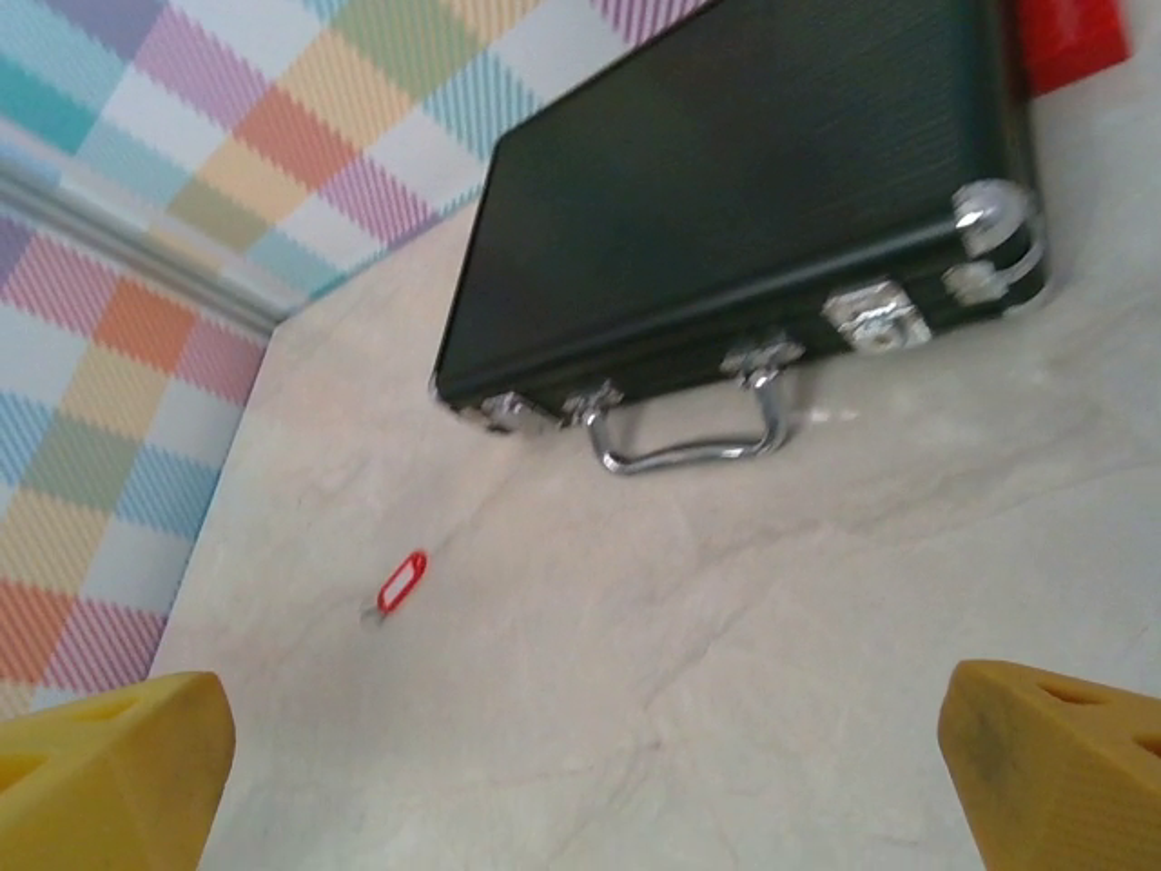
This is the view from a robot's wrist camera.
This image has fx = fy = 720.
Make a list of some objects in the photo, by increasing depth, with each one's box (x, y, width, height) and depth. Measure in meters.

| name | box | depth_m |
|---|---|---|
| red box | [1018, 0, 112, 94] | 0.272 |
| black briefcase | [434, 0, 613, 474] | 0.287 |
| red key tag | [376, 550, 52, 67] | 0.458 |

